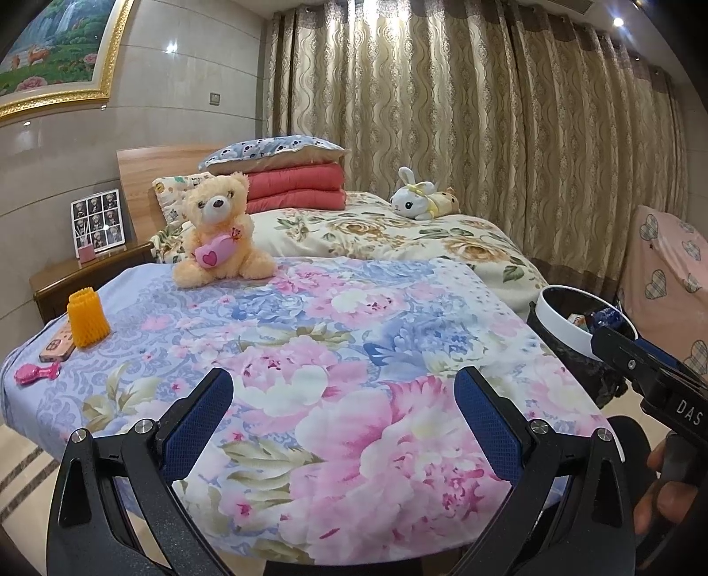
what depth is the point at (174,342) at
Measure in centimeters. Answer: Close to 30.1 cm.
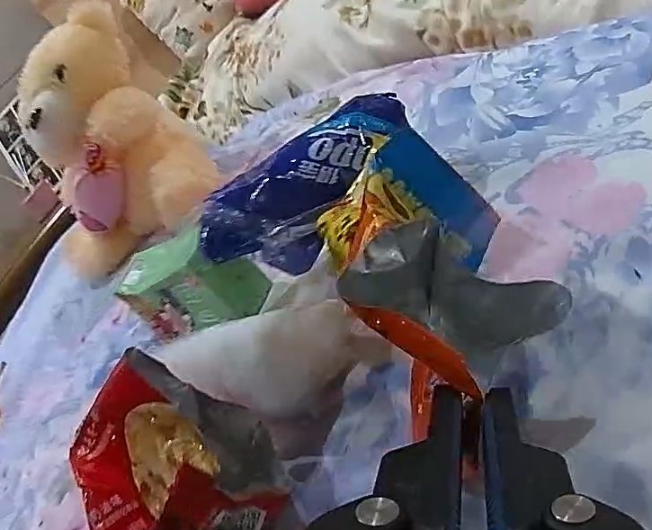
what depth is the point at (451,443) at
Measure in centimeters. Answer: Close to 9.7 cm.
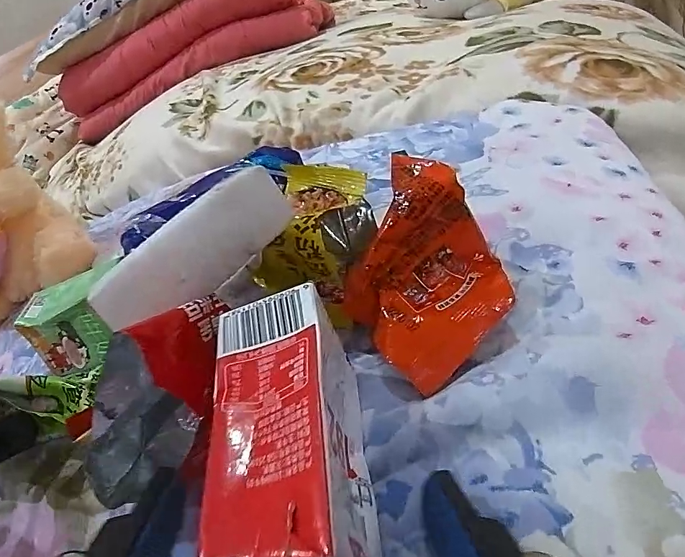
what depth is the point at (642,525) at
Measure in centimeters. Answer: Close to 8.8 cm.
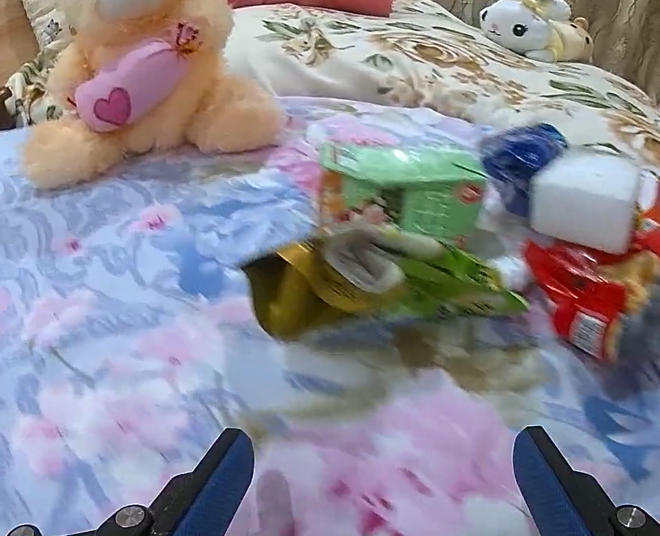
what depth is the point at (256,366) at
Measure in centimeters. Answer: Close to 15.9 cm.
